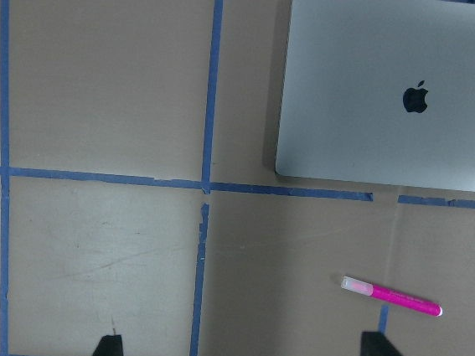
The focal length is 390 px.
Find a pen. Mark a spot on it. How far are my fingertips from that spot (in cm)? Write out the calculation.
Where the fingertips would meet: at (239, 341), depth ≈ 16.0 cm
Pen: at (391, 296), depth ≈ 48.8 cm
Ahead = object depth - fingertip depth = 48.8 - 16.0 = 32.8 cm
Right of the fingertips ≈ 21.7 cm
Down from the fingertips ≈ 6.0 cm
Straight-line distance = sqrt(ahead^2 + right^2 + down^2) = sqrt(32.8^2 + 21.7^2 + 6.0^2) = 39.8 cm
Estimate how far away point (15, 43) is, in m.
0.45
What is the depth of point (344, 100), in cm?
45.6
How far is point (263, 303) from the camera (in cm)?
49.6
